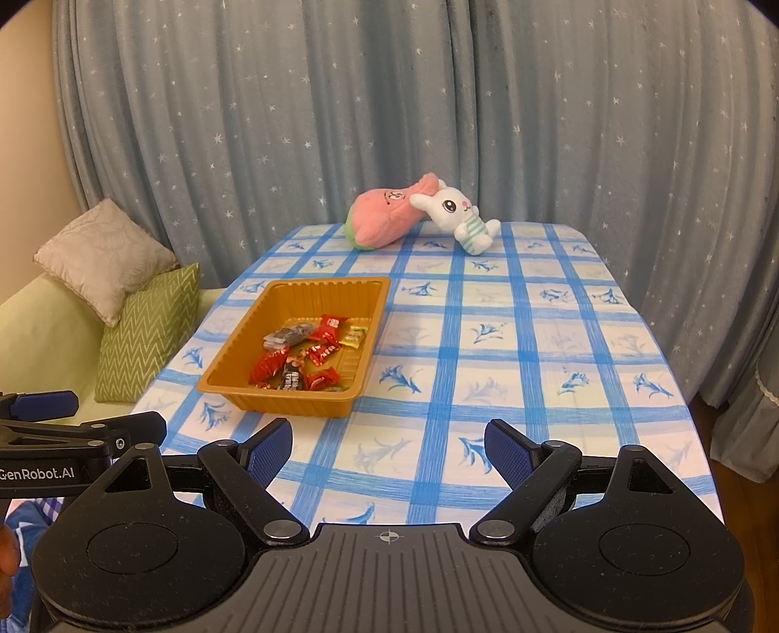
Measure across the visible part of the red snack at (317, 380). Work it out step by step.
Actual size ~ 4.6 cm
Edge pixels: (305, 385), (337, 374)
Size in the image = sqrt((337 - 305)**2 + (385 - 374)**2) = 34 px
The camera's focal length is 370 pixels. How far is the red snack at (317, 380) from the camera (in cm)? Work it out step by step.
Distance = focal length * actual size / size in the image = 370 * 4.6 / 34 = 50.1 cm
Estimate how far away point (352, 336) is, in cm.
55.7
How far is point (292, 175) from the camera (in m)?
0.997
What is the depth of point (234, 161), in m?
0.986
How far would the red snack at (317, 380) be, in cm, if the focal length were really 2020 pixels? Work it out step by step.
Distance = focal length * actual size / size in the image = 2020 * 4.6 / 34 = 273.3 cm
